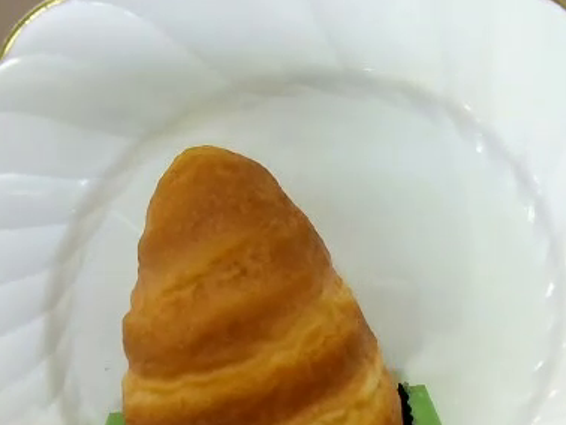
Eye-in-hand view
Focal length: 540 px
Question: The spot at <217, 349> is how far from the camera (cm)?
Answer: 10.6 centimeters

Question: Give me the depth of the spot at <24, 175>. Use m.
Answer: 0.117 meters

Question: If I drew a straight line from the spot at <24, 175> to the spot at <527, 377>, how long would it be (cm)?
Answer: 15.1 centimeters

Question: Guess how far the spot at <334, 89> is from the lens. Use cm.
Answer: 12.5 centimeters

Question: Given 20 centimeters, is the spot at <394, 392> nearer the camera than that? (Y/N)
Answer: Y

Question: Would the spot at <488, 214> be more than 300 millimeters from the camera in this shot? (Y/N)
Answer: N

